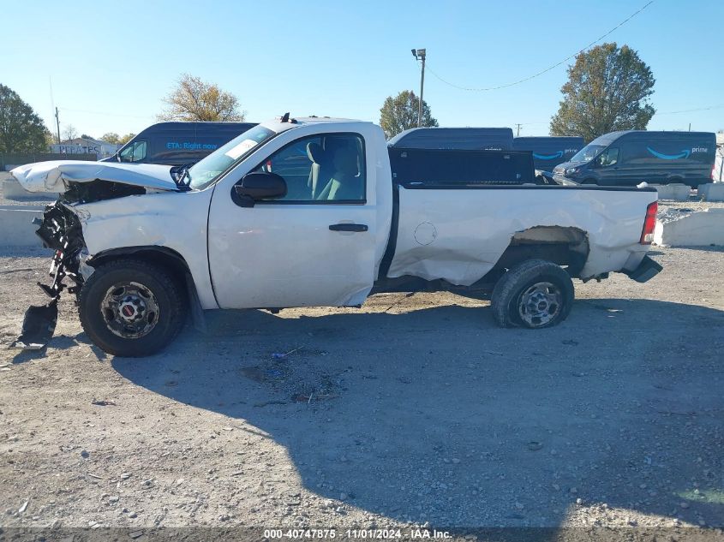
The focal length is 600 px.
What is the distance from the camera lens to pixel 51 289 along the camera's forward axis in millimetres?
5488

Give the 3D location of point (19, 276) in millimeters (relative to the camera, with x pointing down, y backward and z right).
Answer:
(81, -8102, -4644)

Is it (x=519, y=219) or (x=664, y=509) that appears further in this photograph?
(x=519, y=219)

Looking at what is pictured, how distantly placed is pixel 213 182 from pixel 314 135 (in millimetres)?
993

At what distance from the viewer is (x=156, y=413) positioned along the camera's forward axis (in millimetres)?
4234

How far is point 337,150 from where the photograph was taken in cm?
545

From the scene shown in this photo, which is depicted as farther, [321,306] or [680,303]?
[680,303]

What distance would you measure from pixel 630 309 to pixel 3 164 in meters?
54.7

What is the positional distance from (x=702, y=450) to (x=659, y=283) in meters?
5.29

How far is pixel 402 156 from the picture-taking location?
753 centimetres

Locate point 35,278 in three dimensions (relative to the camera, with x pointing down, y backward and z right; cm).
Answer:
(10, -802, -438)

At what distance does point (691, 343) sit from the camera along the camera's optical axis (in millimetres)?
5879

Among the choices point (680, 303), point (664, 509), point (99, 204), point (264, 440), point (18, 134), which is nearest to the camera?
point (664, 509)

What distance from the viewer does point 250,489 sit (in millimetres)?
3365

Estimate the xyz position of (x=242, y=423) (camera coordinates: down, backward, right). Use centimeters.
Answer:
(106, -414, -83)

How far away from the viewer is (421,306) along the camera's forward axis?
726 centimetres

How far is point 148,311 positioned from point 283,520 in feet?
8.74

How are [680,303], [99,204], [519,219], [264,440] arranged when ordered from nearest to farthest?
[264,440], [99,204], [519,219], [680,303]

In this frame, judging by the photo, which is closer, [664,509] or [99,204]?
[664,509]

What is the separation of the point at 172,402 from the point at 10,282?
4.70m

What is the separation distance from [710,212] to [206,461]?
37.4 feet

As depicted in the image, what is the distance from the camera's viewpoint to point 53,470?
3.51 meters

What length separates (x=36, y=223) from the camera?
5.67 meters
